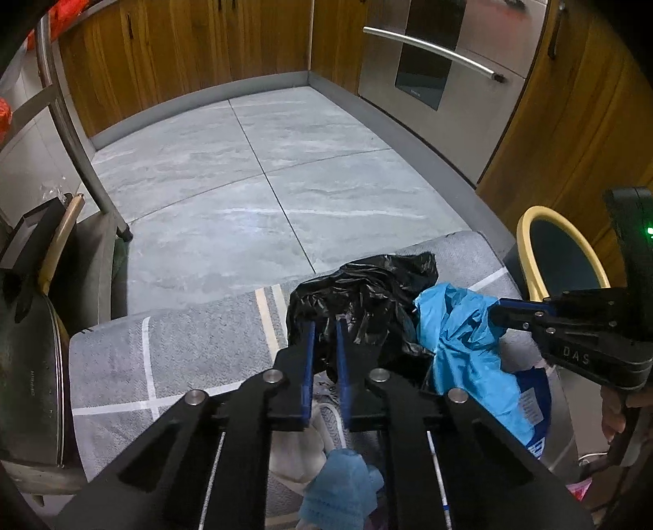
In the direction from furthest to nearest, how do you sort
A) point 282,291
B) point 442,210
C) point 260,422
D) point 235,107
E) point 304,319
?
point 235,107 > point 442,210 > point 282,291 > point 304,319 > point 260,422

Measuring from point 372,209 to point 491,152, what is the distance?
1.093ft

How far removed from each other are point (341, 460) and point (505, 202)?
599 millimetres

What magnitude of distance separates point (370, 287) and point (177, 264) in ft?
1.611

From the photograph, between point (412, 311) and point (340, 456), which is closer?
point (340, 456)

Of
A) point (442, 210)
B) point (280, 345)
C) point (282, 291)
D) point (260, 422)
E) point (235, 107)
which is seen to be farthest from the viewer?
point (235, 107)

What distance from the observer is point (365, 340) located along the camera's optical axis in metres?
0.120

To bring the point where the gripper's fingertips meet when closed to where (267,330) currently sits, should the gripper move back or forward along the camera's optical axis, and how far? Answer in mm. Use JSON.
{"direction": "forward", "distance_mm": 64}

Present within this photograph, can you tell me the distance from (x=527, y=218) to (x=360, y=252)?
34.3 centimetres

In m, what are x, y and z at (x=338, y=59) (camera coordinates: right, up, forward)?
(0.063, 0.874, 0.782)

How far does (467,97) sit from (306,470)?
0.707 meters

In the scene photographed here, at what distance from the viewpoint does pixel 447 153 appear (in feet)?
1.844

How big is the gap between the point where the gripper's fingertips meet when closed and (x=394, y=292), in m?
0.046

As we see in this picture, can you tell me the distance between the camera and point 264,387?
0.070 metres

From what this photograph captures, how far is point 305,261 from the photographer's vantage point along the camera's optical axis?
0.508 m

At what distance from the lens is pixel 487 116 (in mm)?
397

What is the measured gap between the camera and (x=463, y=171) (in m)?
0.540

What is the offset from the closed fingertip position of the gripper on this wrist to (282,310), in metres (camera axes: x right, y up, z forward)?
(-0.034, -0.001, 0.074)

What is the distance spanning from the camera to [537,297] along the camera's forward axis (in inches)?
7.50

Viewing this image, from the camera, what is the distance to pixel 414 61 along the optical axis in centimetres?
48.9

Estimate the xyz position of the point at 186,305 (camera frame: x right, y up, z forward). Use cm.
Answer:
(-26.8, -7.5, 43.5)

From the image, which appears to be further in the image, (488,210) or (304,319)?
(488,210)

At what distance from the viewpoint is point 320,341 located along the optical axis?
117mm

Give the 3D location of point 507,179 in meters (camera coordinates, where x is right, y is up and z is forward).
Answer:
(0.411, 0.196, 0.422)

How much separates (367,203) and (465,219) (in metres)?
0.279

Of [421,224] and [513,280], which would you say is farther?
[421,224]

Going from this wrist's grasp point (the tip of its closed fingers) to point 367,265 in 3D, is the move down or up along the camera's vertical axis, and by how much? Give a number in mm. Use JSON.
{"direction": "up", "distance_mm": 36}
